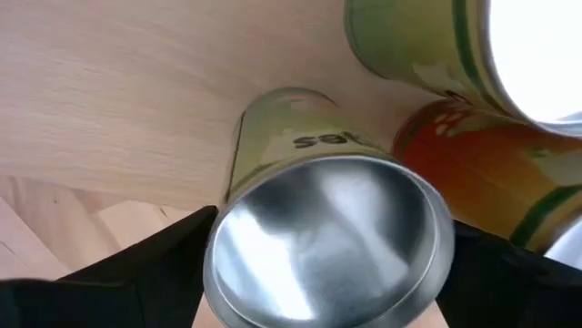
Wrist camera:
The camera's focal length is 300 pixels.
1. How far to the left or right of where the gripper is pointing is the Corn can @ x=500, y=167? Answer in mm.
75 to the right
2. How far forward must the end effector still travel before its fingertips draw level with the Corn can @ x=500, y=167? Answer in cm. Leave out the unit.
1.5
